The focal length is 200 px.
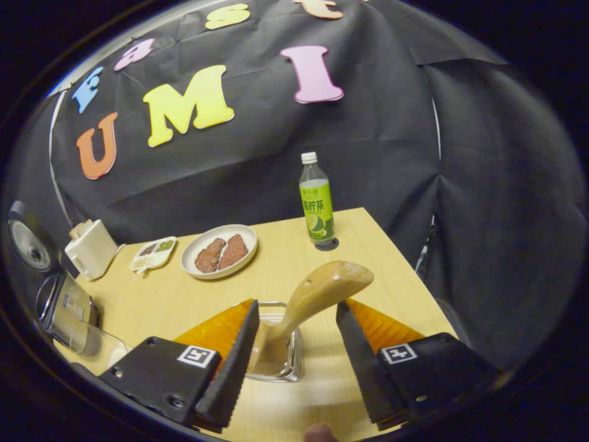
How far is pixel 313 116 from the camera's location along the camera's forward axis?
0.57 metres

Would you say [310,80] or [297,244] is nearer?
[297,244]

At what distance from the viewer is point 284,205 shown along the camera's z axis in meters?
0.71

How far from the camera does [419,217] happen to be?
71.9 centimetres

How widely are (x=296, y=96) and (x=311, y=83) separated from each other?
0.281 feet

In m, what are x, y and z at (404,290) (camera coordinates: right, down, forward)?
(0.179, 0.127, 0.266)

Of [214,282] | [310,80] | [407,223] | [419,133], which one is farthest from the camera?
[407,223]

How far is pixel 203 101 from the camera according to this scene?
51.1cm

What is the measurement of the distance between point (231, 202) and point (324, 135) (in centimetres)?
42.0

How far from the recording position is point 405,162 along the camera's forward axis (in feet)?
2.04

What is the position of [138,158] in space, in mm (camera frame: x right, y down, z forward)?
(-607, -282, 547)

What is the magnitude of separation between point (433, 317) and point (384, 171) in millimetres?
592

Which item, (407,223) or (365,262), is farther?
(407,223)

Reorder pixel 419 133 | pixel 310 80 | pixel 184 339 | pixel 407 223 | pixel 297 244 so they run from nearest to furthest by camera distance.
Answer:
1. pixel 184 339
2. pixel 297 244
3. pixel 310 80
4. pixel 419 133
5. pixel 407 223

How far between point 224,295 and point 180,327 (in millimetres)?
118

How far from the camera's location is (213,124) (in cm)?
55.6

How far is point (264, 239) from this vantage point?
1.607ft

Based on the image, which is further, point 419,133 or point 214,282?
point 419,133

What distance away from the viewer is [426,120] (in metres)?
0.53

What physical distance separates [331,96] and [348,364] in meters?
0.77

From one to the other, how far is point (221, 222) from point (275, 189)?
25.2cm

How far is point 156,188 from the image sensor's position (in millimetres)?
611

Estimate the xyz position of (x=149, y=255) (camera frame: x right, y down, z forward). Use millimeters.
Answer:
(-448, 116, 476)
